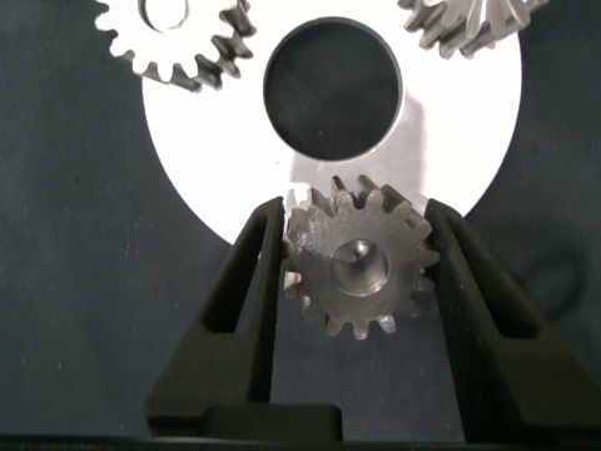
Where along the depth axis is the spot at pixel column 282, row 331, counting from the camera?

176 mm

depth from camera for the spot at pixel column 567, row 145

157 mm

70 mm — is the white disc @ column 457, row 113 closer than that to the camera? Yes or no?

No

